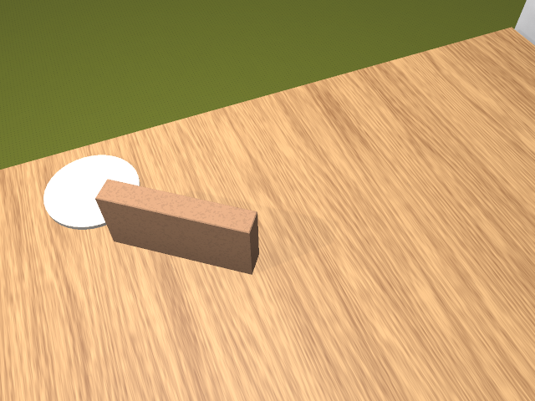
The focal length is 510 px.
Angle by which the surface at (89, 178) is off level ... 0 deg
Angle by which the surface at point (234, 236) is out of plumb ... 0 deg
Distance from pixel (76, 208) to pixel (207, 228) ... 15.4cm
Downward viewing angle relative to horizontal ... 51 deg
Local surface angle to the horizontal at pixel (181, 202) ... 0 deg
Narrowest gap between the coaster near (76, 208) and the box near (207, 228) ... 0.8cm
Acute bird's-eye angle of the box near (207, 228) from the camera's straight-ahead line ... 74 deg
